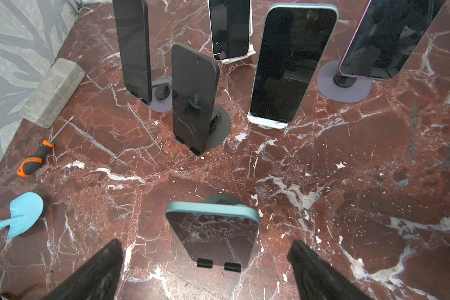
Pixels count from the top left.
Prompt: If someone wants the gripper to back off from the phone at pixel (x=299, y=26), which way, right or left, should they move it in the camera's view?
(a) right (b) left
Response: (b) left

Prompt: Starting at the middle of the photo, does the path to the phone head towards or away from the left border?
(a) away from (b) towards
Response: (a) away from

